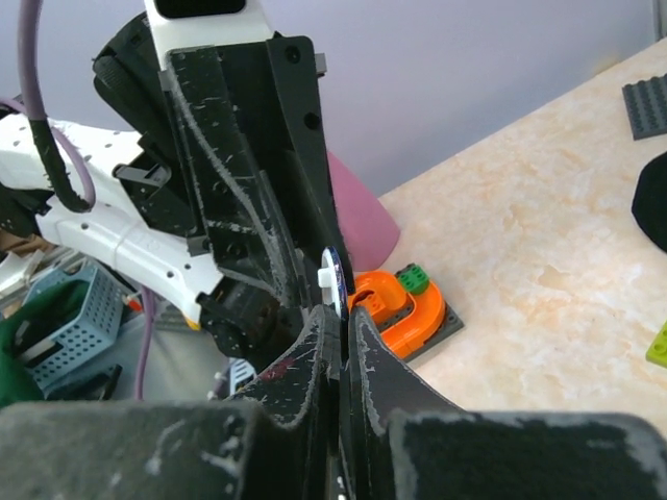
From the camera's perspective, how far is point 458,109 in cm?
76.4

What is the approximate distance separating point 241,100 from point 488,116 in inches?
26.71

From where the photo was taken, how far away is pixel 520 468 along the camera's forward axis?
30 millimetres

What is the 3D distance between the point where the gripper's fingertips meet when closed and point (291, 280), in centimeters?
2.6

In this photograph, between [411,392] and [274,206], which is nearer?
[411,392]

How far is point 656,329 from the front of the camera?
0.38 m

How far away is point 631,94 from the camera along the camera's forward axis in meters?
0.61

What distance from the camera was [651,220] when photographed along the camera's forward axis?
432 millimetres

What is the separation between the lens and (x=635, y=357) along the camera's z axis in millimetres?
374

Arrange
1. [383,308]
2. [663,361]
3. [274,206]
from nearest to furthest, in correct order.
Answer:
[274,206] → [663,361] → [383,308]

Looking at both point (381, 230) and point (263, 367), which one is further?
point (381, 230)

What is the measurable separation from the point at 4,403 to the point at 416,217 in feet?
2.30

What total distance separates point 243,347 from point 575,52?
71.8 centimetres

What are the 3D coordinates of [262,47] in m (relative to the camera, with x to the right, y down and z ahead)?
(-0.031, -0.089, 0.200)

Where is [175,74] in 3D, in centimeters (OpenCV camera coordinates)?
(-6.6, -7.3, 19.1)

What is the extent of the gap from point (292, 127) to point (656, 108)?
596 millimetres

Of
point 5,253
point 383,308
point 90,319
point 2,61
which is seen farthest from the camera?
point 5,253

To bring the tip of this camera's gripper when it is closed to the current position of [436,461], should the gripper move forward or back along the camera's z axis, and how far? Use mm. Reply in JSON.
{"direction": "back", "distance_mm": 118}

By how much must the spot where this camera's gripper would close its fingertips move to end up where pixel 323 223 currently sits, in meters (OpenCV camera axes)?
(-0.008, -0.032, 0.028)

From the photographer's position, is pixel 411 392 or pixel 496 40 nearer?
pixel 411 392

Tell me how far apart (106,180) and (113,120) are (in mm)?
373

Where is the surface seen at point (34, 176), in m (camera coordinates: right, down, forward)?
(-0.270, -0.067, 0.419)

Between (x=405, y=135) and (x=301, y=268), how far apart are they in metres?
0.66

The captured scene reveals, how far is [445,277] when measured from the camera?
21.74 inches

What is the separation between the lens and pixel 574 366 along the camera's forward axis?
1.297 feet

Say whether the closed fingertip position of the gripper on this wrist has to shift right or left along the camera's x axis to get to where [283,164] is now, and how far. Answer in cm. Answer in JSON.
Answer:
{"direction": "left", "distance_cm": 2.6}

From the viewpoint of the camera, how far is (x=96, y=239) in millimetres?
479
